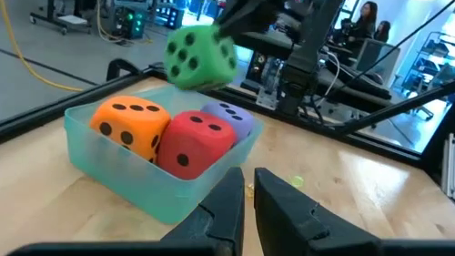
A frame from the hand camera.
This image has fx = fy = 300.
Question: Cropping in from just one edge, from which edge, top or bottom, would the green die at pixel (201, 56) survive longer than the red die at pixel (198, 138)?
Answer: bottom

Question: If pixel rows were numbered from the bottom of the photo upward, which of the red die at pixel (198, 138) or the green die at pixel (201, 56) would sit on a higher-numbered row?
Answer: the green die

